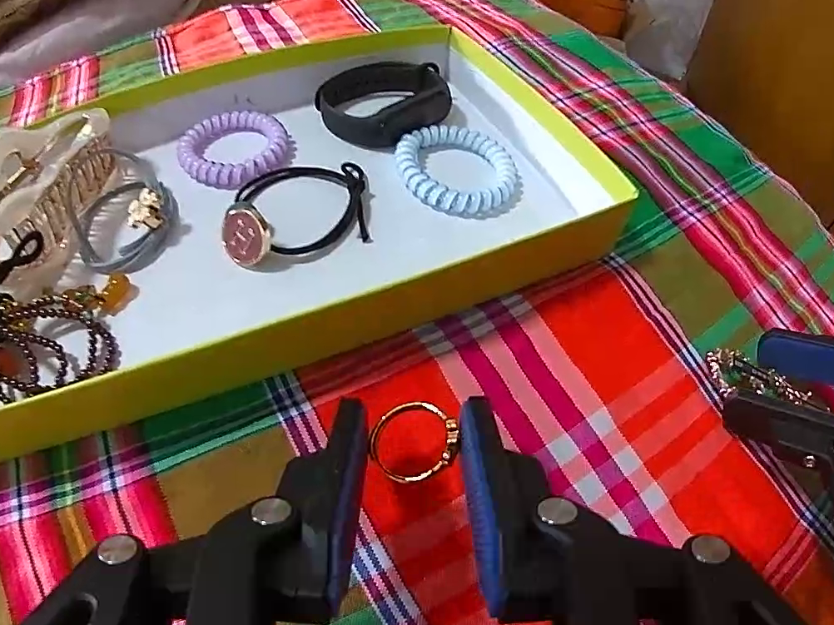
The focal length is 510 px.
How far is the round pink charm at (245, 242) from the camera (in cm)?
17.8
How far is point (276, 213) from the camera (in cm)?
19.7
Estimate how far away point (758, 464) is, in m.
0.145
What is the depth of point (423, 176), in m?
0.206
